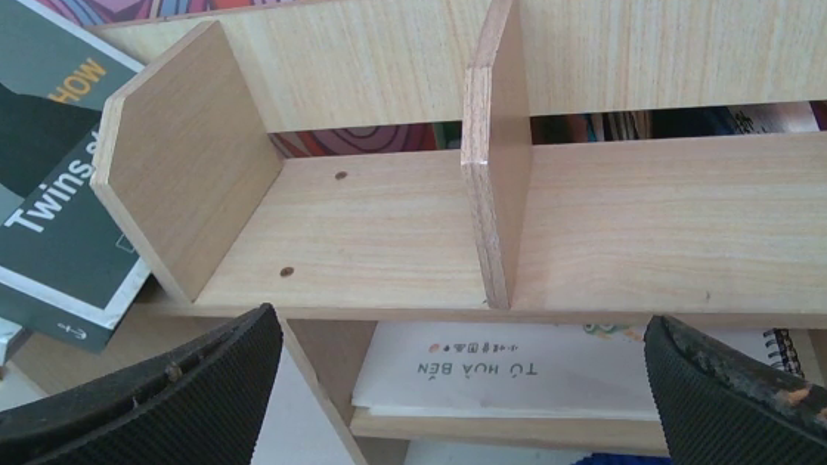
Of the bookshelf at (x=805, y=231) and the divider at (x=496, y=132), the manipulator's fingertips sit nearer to the divider.
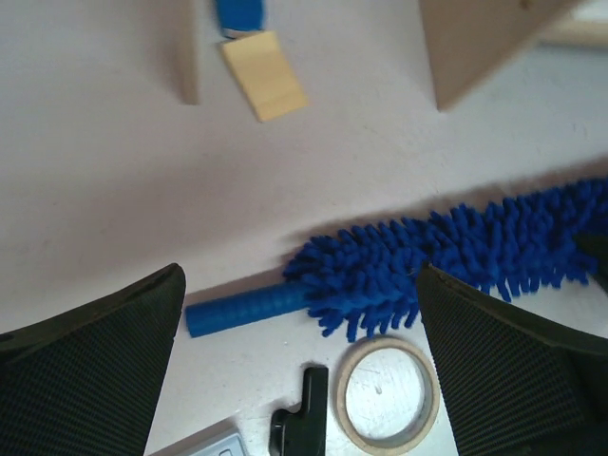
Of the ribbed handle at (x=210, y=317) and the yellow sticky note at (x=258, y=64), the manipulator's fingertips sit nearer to the ribbed handle.
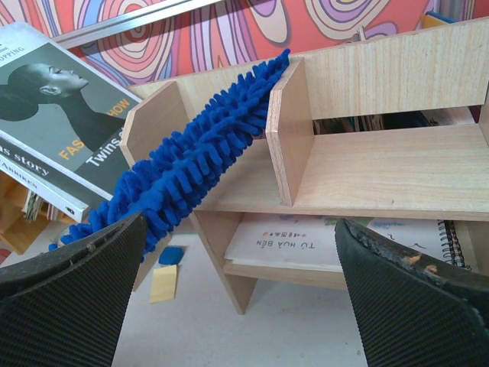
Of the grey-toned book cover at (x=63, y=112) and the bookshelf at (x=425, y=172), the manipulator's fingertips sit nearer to the bookshelf.
